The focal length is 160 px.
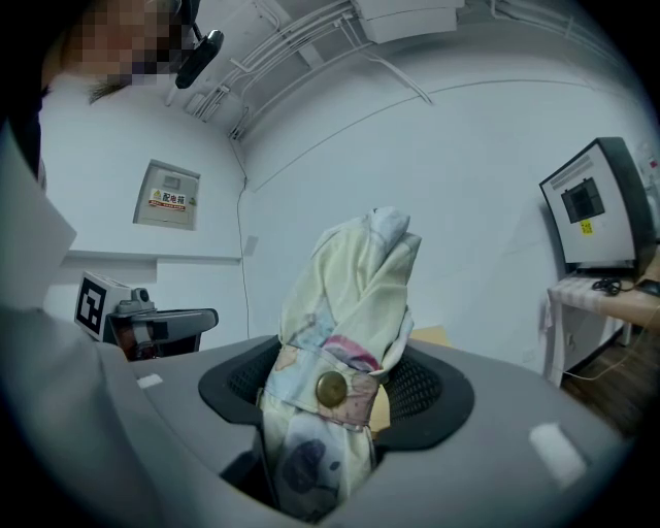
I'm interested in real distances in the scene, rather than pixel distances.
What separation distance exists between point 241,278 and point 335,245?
1352 millimetres

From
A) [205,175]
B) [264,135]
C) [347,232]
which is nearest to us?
[347,232]

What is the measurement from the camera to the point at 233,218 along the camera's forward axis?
48.18 inches

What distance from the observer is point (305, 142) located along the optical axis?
1.08 metres

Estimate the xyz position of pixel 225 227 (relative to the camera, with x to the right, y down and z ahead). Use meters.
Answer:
(-0.900, -0.285, 1.144)

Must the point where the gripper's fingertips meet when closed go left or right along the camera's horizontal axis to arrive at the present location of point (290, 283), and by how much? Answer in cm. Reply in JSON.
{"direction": "left", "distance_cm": 30.1}

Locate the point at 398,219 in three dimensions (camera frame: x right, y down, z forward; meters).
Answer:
(0.044, -0.028, 0.096)

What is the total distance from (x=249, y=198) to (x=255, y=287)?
0.84 meters

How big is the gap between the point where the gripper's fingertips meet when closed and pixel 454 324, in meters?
0.84

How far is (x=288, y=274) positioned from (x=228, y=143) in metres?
1.66

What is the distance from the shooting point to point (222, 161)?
3.995ft

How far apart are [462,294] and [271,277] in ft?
4.15

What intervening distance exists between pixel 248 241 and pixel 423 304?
1367mm

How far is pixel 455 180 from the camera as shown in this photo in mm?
636

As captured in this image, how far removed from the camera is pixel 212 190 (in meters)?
1.10

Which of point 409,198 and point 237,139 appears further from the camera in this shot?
point 237,139

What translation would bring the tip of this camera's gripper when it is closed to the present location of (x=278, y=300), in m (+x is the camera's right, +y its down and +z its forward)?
(-0.411, 0.256, 1.055)

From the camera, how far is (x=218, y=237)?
107.4 cm

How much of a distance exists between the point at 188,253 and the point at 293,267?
2.536 ft

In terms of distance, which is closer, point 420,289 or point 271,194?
point 420,289

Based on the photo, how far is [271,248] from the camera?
3.963 ft

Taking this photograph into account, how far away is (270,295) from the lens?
120.7cm

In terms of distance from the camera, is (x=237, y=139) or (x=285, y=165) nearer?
(x=285, y=165)

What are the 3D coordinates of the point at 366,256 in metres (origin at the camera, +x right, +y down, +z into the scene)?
(0.020, -0.003, 0.088)

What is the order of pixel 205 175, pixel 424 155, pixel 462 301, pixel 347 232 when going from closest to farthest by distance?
pixel 347 232, pixel 462 301, pixel 424 155, pixel 205 175

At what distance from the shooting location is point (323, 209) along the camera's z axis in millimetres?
1000

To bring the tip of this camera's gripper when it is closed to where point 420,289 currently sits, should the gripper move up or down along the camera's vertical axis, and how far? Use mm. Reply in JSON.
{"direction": "down", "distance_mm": 89}
